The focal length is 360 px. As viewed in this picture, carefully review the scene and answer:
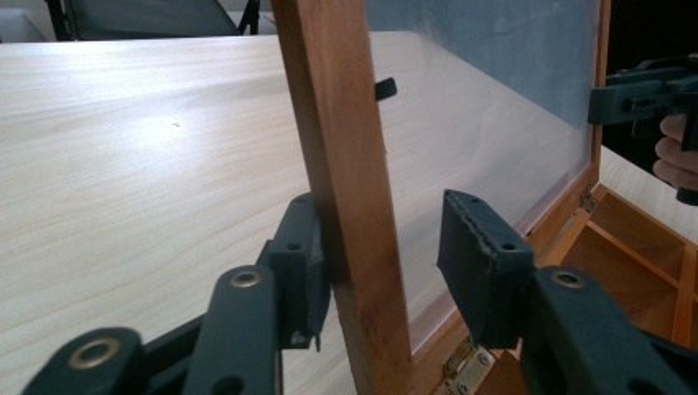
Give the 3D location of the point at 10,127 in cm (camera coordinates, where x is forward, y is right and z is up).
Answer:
(21.3, -20.3, 4.2)

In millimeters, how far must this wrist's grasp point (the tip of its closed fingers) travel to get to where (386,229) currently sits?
31

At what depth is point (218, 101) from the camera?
29.5cm

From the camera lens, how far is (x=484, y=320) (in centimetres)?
7.3

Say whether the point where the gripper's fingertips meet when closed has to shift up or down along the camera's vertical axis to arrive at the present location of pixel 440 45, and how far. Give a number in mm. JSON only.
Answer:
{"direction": "up", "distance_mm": 50}

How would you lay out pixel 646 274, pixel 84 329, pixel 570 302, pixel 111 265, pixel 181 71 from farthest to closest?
pixel 181 71
pixel 646 274
pixel 111 265
pixel 84 329
pixel 570 302

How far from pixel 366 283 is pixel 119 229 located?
162 mm

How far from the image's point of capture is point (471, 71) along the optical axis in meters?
0.123

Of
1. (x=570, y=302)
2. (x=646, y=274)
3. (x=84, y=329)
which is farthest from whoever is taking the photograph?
(x=646, y=274)

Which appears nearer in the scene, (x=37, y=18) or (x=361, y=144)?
(x=361, y=144)

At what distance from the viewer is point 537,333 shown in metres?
0.066

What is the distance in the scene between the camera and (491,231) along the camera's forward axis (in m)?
0.076

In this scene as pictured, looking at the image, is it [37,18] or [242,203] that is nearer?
[242,203]

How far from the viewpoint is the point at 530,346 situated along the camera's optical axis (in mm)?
69

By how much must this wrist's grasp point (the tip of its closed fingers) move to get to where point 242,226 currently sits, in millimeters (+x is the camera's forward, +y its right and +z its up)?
(97, -72, -9)

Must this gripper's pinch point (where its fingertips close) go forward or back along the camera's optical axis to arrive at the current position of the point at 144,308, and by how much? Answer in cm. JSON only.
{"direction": "forward", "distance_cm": 4.7}

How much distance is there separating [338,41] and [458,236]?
2.01 inches

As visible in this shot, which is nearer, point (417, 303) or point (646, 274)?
point (417, 303)

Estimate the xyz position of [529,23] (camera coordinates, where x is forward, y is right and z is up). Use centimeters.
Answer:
(16.7, 8.5, 8.2)

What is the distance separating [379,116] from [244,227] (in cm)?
15.3

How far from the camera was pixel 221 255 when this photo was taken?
192 mm

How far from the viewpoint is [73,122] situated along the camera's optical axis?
230 mm

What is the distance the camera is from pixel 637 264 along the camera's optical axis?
0.212m

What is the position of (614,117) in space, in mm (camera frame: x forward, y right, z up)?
(225, 169, 51)

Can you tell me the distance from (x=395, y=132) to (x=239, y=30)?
3.476 ft

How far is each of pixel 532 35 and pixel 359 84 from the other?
0.464ft

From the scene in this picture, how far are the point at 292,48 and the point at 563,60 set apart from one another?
192 millimetres
